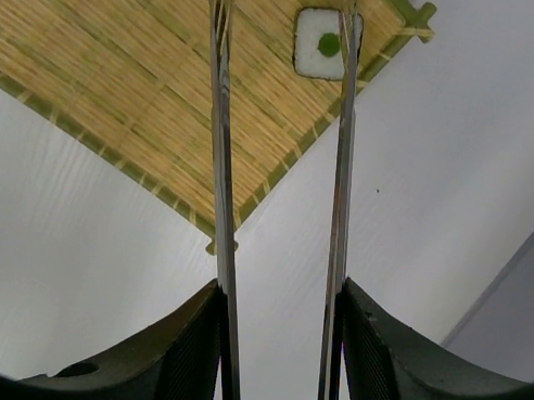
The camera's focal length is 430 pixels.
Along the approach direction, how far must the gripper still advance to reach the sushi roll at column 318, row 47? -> Around 17.3cm forward.
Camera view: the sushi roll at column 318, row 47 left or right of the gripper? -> right
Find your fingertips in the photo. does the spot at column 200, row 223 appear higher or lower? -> The spot at column 200, row 223 is higher in the photo.
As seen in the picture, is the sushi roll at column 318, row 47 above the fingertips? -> Yes.
